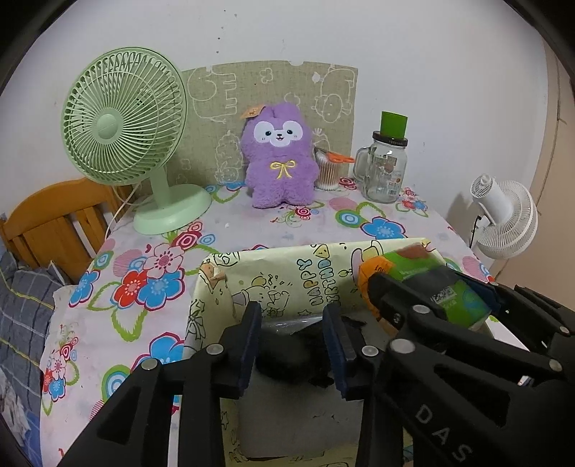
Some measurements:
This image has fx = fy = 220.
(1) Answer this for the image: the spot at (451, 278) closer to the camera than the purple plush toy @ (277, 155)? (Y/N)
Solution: Y
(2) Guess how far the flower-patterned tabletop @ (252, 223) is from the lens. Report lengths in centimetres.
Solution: 36.1 centimetres
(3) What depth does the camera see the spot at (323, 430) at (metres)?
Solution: 0.133 metres
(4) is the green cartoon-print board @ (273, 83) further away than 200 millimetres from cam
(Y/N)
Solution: Y
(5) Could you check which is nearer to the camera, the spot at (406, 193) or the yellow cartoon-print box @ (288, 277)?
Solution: The yellow cartoon-print box @ (288, 277)
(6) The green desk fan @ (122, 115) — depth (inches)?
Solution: 6.9 inches
